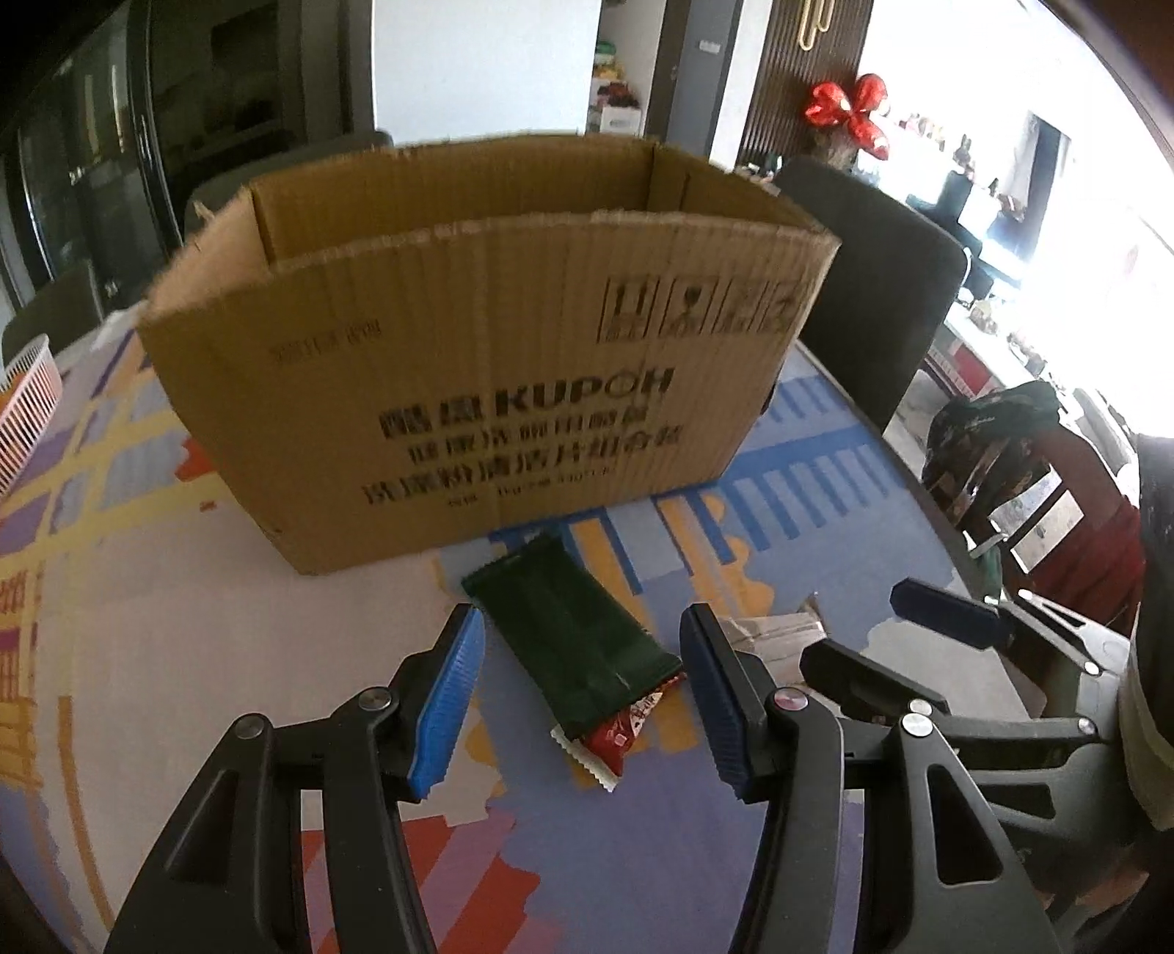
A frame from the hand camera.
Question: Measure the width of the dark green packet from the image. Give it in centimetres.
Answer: 4.5 cm

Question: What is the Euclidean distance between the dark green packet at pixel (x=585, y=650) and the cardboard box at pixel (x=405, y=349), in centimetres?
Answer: 12.4 cm

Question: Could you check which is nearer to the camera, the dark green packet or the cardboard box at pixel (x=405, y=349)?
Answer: The cardboard box

